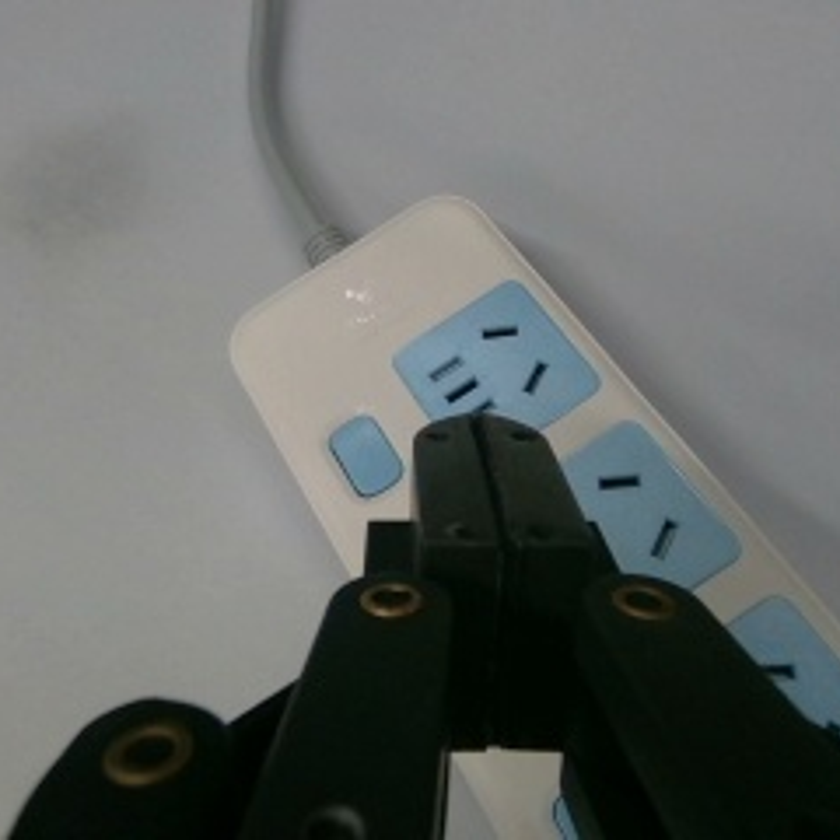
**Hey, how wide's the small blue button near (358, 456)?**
1.2 centimeters

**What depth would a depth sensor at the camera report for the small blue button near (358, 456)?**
16.4 centimeters

